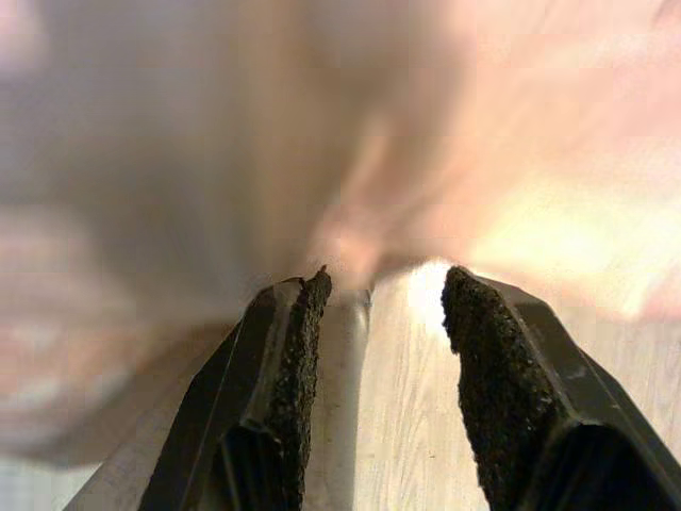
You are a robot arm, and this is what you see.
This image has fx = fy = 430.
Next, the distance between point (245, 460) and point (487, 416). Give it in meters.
around 0.044 m
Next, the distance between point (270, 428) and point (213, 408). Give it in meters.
around 0.009 m
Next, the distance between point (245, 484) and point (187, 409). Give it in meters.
around 0.014 m
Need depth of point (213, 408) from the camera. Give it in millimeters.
around 63 mm
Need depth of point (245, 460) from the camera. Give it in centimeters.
around 6.2 cm
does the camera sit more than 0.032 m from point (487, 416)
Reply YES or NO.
YES
